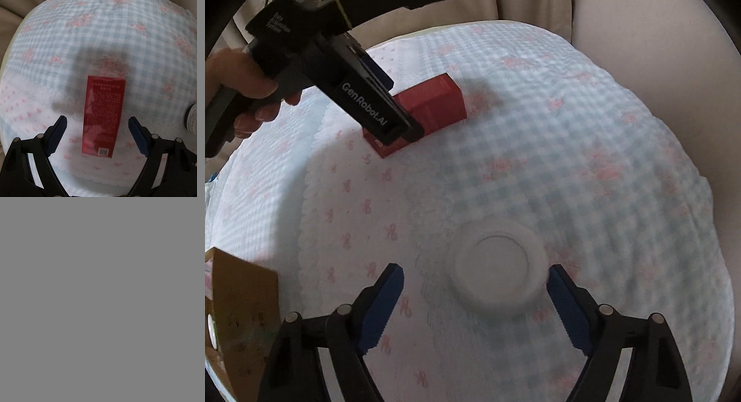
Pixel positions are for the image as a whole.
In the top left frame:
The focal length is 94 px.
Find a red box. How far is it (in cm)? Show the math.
Pixel: (103, 116)
Edge pixels: (84, 115), (120, 118)
Size in pixels = sqrt((120 - 84)^2 + (118 - 115)^2) = 36 px
Real size ≈ 4.2 cm
Distance = focal length * real size / size in pixels = 94 * 4.2 / 36 = 11.0 cm
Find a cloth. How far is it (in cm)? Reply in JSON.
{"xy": [128, 37], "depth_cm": 12.6}
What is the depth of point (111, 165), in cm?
13.7
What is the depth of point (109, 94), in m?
0.101
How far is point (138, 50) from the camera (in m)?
0.127
